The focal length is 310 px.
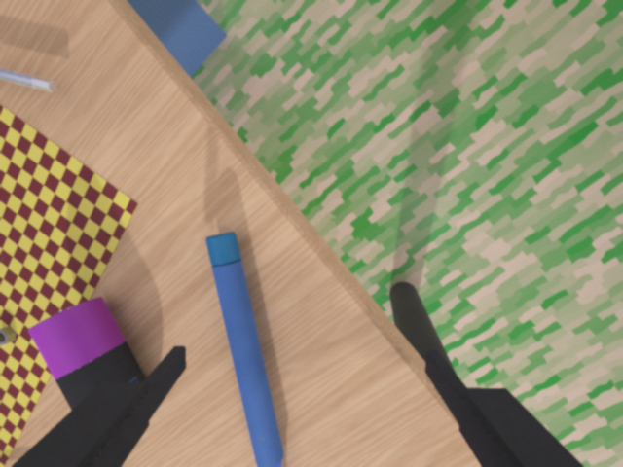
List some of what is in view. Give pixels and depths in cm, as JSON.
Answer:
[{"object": "battery", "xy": [85, 349], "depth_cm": 15.0}, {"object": "marker", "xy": [245, 348], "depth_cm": 15.0}, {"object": "nut", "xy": [7, 335], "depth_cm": 18.9}]

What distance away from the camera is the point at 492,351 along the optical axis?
990mm

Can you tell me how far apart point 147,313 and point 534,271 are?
42.71 inches

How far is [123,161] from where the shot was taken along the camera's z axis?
166mm

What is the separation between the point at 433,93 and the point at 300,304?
975mm

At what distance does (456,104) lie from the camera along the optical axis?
36.47 inches

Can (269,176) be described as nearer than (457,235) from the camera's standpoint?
Yes

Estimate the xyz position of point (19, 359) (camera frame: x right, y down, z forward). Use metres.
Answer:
(-0.183, 0.079, 0.196)

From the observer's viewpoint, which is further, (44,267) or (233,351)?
(44,267)

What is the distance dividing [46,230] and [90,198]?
0.036 m

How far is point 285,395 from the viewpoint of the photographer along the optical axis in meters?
0.164

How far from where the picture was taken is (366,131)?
0.983 metres

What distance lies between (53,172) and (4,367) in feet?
0.435

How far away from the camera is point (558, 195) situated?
2.965 ft

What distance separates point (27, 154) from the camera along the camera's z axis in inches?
6.94

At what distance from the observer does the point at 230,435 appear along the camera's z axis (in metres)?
0.173

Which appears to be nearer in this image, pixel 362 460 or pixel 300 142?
pixel 362 460

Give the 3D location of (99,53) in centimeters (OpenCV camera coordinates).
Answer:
(-10.9, -9.3, 16.1)
